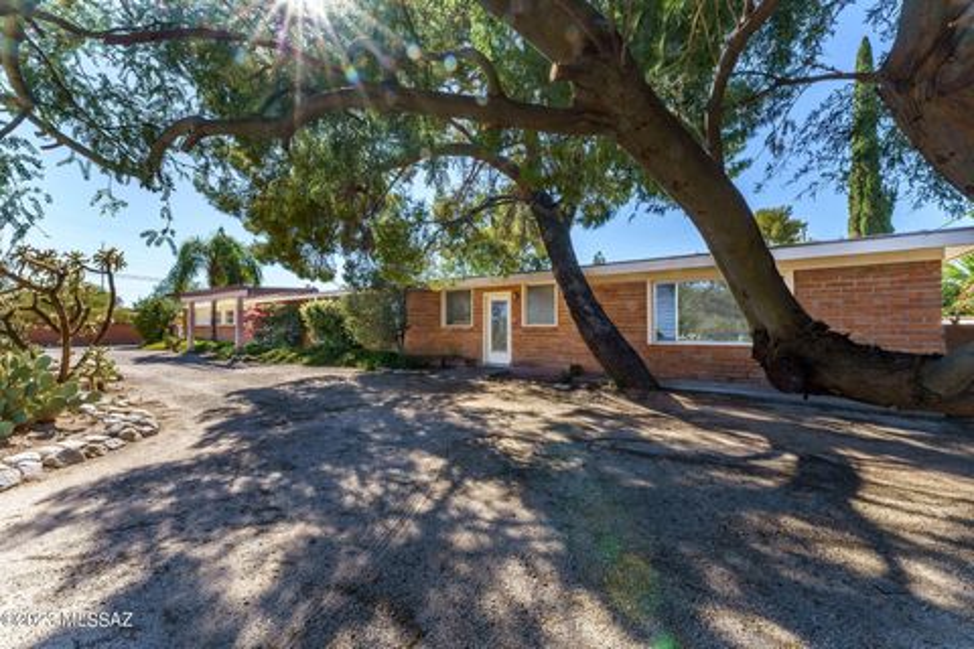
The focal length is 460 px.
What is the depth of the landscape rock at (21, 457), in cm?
452.3
